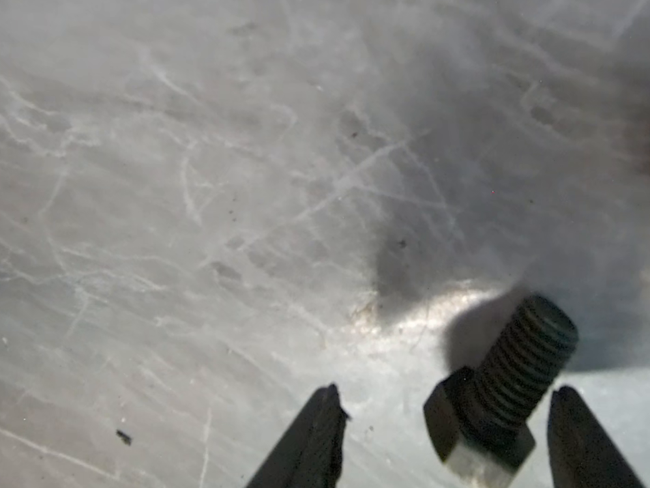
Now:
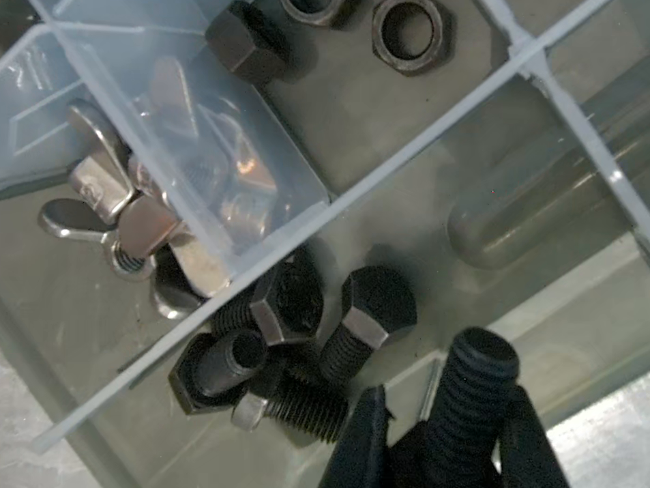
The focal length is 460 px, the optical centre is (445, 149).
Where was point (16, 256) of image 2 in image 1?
out of view
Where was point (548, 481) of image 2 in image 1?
on the gripper
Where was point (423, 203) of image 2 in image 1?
out of view
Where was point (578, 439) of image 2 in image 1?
out of view
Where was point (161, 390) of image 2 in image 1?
out of view
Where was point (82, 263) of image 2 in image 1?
out of view
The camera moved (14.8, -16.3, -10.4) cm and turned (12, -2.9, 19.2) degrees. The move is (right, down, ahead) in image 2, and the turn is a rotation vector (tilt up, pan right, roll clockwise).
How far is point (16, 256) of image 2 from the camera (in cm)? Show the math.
In image 1: out of view, so can't triangulate
Estimated depth ≈ 17.5 cm
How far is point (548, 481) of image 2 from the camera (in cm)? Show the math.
In image 1: it moves with the camera, so can't triangulate
Estimated depth ≈ 6.7 cm
